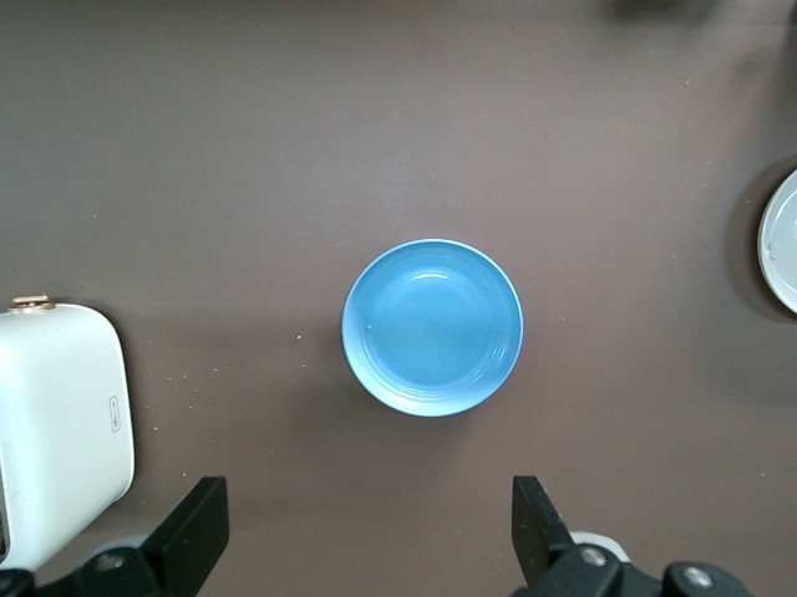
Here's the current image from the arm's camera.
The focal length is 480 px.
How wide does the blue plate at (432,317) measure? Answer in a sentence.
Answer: The real-world width of the blue plate at (432,317) is close to 20 cm.
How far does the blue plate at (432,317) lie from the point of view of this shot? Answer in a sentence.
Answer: The distance from the camera to the blue plate at (432,317) comes out to 55 cm.
